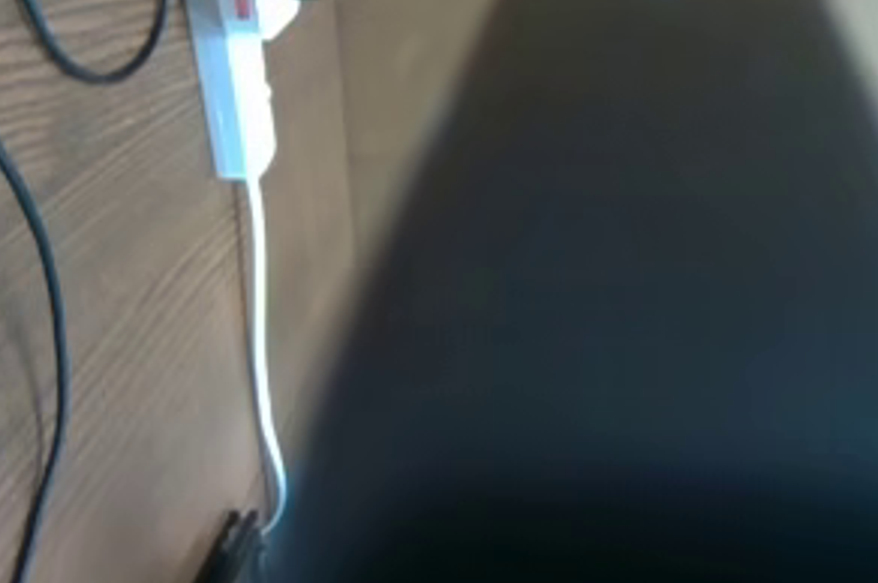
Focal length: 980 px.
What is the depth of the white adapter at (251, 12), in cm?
59.7
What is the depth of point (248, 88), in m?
0.647
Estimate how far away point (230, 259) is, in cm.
67.9
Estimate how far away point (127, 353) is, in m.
0.532
